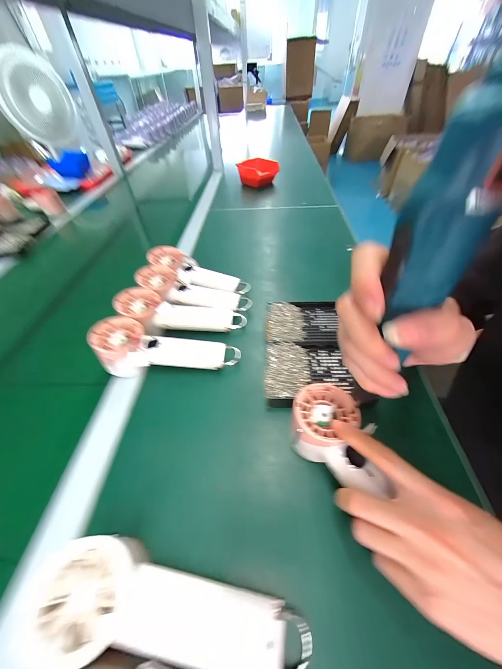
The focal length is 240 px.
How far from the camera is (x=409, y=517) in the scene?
17.0cm

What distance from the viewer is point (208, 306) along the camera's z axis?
1.333ft

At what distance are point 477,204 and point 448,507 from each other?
7.45 inches

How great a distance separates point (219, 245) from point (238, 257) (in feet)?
0.294

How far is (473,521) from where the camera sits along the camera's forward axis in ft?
0.520

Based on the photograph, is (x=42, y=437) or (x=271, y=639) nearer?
(x=271, y=639)

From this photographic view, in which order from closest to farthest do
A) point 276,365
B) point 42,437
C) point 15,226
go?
point 276,365, point 42,437, point 15,226

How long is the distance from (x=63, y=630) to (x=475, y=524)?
27.6cm

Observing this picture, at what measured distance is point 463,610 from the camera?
0.144 m

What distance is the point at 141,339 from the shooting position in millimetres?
331

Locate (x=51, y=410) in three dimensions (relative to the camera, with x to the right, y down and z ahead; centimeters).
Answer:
(-31.4, 12.0, 38.0)

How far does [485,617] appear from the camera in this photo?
0.140 m

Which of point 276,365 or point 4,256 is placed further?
point 4,256

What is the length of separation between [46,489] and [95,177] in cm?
117.6

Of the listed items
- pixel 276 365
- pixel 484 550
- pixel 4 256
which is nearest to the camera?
pixel 484 550

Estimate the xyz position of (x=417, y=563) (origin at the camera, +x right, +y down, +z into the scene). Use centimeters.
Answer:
(11.1, 15.2, 16.1)

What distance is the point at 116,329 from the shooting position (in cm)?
34.1

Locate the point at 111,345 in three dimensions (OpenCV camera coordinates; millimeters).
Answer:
(-190, 14, 326)

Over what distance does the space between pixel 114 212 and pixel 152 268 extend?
2.934 ft

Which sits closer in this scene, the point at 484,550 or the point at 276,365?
the point at 484,550

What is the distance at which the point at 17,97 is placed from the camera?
1053mm

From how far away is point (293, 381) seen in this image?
12.11 inches

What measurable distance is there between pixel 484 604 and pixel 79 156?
4.920 ft
